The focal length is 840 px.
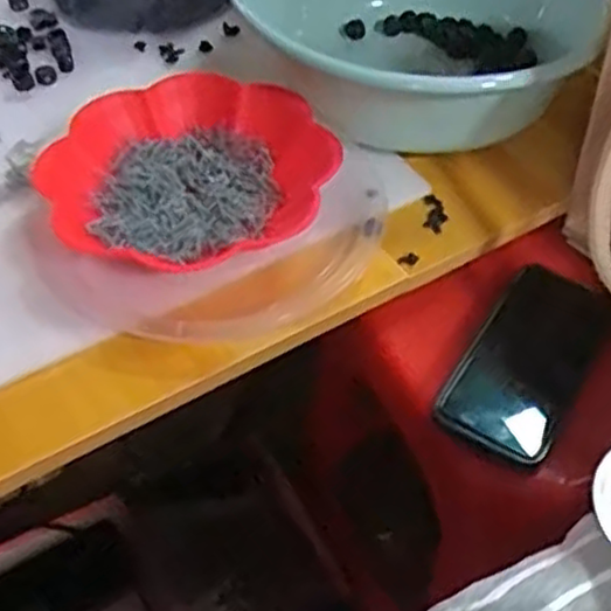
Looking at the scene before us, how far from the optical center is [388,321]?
1.951 ft

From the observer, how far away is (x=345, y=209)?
2.026ft

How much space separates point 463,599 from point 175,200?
0.35 m

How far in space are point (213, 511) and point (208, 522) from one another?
11 mm

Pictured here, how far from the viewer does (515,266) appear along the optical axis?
0.63 m

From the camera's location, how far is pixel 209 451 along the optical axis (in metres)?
0.84

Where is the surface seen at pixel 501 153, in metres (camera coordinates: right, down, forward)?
(0.160, -0.124, 0.678)

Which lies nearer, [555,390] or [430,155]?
[555,390]

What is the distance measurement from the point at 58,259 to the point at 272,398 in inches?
11.65

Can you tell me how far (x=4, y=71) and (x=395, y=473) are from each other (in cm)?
58.4

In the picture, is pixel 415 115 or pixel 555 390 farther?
pixel 415 115

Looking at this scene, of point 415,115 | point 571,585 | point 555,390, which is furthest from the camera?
point 415,115

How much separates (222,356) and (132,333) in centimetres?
6.3

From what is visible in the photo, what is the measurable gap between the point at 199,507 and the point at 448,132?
1.327 feet

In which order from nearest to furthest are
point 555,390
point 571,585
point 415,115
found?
point 571,585, point 555,390, point 415,115

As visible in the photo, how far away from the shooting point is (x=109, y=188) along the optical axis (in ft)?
2.02

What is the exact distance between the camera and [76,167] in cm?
61.5

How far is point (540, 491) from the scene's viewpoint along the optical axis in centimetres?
54.4

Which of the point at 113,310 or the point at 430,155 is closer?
the point at 113,310

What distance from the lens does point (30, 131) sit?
704 mm

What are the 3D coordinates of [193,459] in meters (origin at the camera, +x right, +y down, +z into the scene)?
(-0.110, 0.153, 0.838)

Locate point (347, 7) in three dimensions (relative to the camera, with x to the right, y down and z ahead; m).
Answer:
(0.038, -0.265, 0.757)

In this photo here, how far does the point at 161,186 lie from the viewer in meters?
0.62
